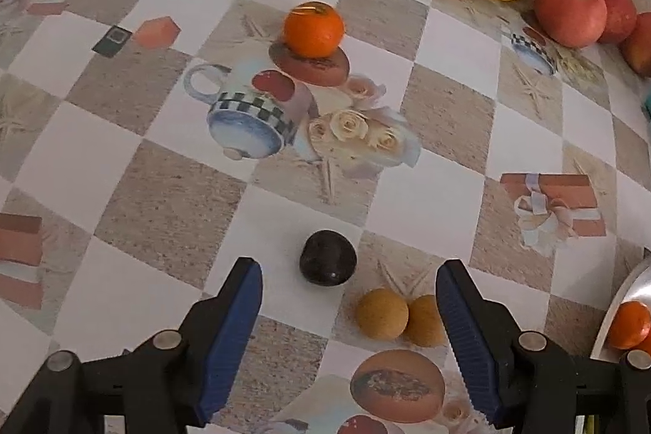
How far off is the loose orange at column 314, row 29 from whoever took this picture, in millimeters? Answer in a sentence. The distance between the lens and the loose orange at column 314, row 29 is 219 mm.
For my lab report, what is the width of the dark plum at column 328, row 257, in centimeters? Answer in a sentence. The width of the dark plum at column 328, row 257 is 2.8 cm.
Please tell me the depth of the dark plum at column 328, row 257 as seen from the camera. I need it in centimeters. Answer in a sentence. From where the picture was taken, the dark plum at column 328, row 257 is about 17.6 cm away.
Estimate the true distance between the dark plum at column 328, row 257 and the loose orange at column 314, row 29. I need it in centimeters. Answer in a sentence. The actual distance between the dark plum at column 328, row 257 and the loose orange at column 314, row 29 is close to 13.2 cm.
